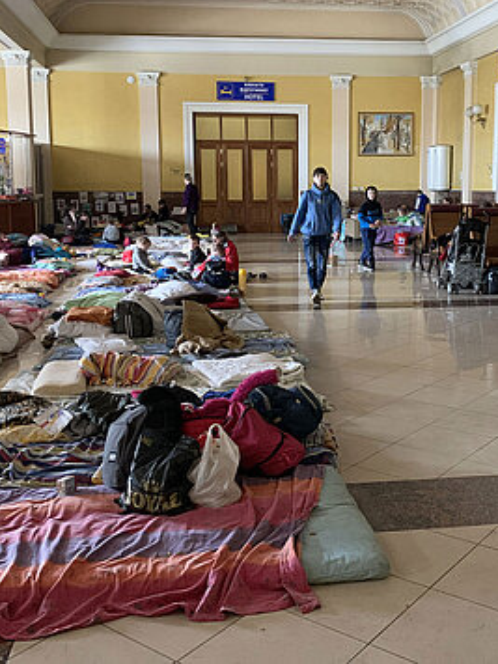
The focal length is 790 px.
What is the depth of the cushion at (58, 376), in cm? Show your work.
Endpoints: (32, 383), (86, 383)
Actual span ≈ 35.2 cm
Apparent span = 86 − 32 = 54 px
Depth = focal length × actual span / apparent span = 790 × 35.2 / 54 = 515.0 cm
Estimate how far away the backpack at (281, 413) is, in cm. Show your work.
Endpoints: (253, 388), (318, 428)
Actual span ≈ 38.9 cm
Apparent span = √((318 − 253)² + (428 − 388)²) = 76 px
Depth = focal length × actual span / apparent span = 790 × 38.9 / 76 = 404.4 cm
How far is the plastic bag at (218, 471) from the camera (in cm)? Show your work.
Endpoints: (214, 424), (214, 508)
Actual span ≈ 36.2 cm
Apparent span = 508 − 424 = 84 px
Depth = focal length × actual span / apparent span = 790 × 36.2 / 84 = 340.5 cm
